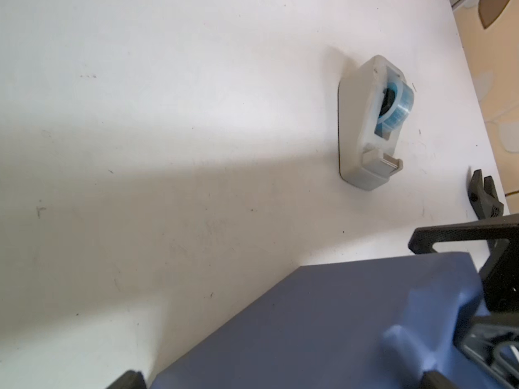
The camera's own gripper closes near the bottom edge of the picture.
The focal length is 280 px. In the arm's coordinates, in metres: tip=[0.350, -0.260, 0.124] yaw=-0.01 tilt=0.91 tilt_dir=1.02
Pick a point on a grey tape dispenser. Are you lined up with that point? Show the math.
Grey tape dispenser: pixel (369, 122)
Spot straight below the gripper: (282, 388)
Gap right in the picture: about 0.141 m
Gap up in the picture: about 0.190 m
Picture right, in the arm's axes = (cos(yaw), sin(yaw)) = (cos(-0.01), sin(-0.01)) = (1.000, -0.010)
Picture up, in the arm's axes = (-sin(yaw), cos(yaw)) = (0.010, 1.000)
Move = gap right * picture right + gap up * picture up = 0.141 * (1.000, -0.010) + 0.190 * (0.010, 1.000) = (0.143, 0.189) m
New position = tip + move = (0.350, -0.260) + (0.143, 0.189) = (0.493, -0.071) m
Length of the move = sqrt(0.143^2 + 0.189^2) = 0.237 m
Lined up (within 0.02 m)? 0.237 >= 0.02, so no
